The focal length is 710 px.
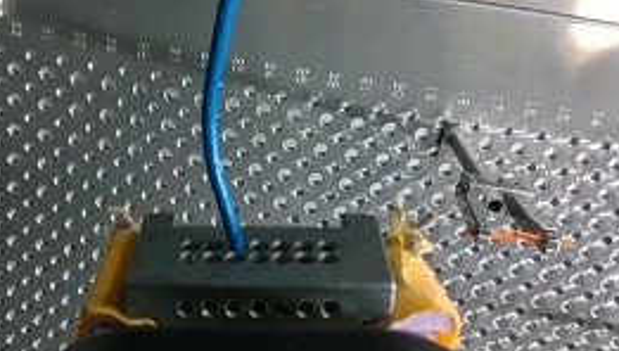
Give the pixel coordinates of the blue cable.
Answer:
(214, 86)

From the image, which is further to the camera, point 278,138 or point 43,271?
point 43,271

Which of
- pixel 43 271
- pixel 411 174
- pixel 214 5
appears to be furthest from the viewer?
pixel 43 271

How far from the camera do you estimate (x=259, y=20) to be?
43.4cm

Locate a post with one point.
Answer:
[468,167]

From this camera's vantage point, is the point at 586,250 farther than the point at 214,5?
Yes

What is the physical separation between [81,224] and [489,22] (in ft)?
0.95

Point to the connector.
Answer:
(254,276)

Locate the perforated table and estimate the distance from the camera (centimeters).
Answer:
[53, 157], 46.2 centimeters

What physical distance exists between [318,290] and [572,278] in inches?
16.04

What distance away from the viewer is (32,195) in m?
0.47

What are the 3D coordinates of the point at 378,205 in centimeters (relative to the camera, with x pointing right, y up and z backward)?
(4.5, -1.9, -46.7)

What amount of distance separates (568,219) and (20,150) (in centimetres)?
36.0

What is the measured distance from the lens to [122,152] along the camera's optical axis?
46.0 cm

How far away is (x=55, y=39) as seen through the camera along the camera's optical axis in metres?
0.44

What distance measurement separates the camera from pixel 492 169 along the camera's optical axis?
458 millimetres

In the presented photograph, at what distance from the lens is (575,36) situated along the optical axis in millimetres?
434

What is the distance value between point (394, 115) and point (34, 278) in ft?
0.90

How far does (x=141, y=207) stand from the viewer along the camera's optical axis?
472mm

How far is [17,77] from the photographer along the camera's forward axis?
0.45 meters

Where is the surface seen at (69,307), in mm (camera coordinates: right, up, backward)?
(-172, -94, -496)

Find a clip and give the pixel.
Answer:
[492,209]
